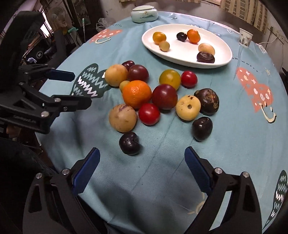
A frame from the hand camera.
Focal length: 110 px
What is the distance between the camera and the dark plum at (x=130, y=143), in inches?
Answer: 5.7 in
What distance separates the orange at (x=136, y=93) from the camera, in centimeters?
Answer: 15.5 cm
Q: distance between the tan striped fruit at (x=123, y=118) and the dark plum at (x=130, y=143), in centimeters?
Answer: 3.4 cm
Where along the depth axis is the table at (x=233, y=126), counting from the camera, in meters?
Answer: 0.144 m
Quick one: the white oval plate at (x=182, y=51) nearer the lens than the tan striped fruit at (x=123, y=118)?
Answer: nope
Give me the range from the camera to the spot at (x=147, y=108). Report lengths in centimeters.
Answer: 15.5 cm
